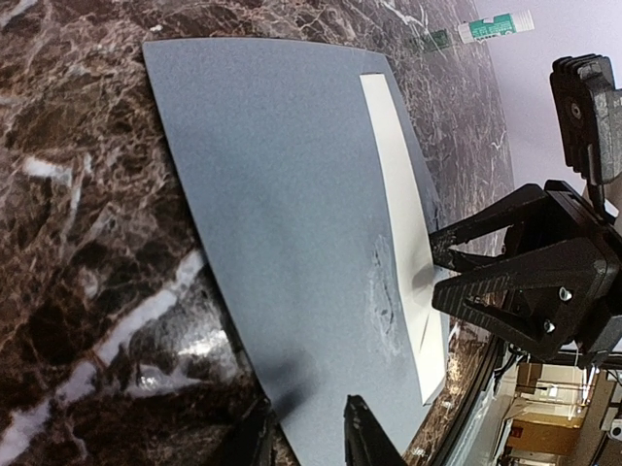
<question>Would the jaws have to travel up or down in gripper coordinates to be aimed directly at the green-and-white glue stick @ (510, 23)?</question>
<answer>Up</answer>
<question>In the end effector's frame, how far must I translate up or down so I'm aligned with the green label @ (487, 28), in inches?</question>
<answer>Up by 7.1 in</answer>
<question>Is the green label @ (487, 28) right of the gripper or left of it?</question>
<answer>Right</answer>
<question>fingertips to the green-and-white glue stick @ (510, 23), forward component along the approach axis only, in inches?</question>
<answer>10.6 in</answer>
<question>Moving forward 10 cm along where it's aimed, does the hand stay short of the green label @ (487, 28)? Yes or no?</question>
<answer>Yes</answer>
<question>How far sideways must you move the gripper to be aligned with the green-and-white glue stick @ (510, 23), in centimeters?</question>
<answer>Right by 22.0 cm</answer>
